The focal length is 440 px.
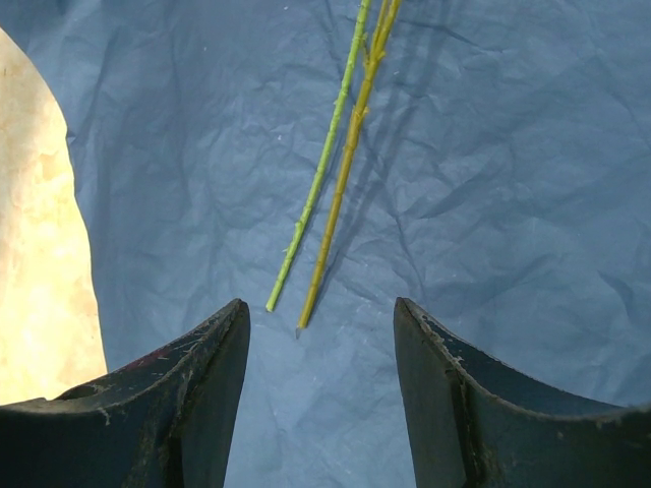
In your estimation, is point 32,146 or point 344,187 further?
point 32,146

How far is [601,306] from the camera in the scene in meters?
0.20

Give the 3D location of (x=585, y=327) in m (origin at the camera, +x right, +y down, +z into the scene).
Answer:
(0.123, 0.040, 0.204)

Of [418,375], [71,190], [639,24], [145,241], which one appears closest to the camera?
[418,375]

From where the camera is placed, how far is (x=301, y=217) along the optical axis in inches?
11.42

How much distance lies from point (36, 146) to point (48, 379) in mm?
221

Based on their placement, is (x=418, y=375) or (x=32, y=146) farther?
(x=32, y=146)

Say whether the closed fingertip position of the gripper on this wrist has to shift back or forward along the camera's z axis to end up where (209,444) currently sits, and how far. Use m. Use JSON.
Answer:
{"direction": "back", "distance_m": 0.051}

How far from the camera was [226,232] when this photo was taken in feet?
1.04

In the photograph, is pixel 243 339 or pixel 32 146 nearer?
pixel 243 339

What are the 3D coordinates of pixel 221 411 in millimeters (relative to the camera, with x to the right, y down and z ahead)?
(-26, 41, 108)

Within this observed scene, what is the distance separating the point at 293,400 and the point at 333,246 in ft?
0.34

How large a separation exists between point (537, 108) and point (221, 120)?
21.2 centimetres

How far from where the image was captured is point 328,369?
0.900 ft

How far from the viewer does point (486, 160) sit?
0.779ft

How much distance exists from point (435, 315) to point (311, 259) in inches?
3.44

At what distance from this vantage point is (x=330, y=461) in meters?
0.27

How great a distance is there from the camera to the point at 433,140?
253 millimetres

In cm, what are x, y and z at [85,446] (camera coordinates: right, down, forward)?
(-2.7, 2.3, 5.0)

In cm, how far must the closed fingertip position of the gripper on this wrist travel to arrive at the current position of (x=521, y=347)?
12.5

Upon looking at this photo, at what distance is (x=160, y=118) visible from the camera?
0.35 meters

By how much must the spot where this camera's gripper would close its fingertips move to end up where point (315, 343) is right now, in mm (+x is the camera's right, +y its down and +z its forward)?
(-5, 42, 131)

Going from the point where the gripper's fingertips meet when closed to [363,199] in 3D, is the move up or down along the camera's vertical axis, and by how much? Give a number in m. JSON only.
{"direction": "up", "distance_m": 0.049}

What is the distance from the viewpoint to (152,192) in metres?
0.35

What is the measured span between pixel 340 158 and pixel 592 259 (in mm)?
153

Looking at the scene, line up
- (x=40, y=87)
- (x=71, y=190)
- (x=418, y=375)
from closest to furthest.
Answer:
1. (x=418, y=375)
2. (x=71, y=190)
3. (x=40, y=87)

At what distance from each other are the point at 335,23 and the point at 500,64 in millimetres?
112
